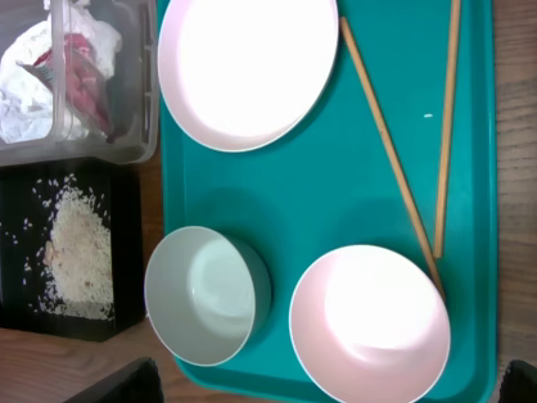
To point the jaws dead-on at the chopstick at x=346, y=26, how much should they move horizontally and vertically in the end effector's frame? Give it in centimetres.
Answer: right 1.2 centimetres and up 8.1 centimetres
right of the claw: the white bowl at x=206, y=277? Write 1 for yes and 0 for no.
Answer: 0
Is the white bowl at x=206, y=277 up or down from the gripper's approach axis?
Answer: down
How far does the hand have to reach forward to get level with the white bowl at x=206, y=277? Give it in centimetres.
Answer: 27.5 centimetres
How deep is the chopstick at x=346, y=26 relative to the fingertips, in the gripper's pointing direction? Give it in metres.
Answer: 0.302 metres
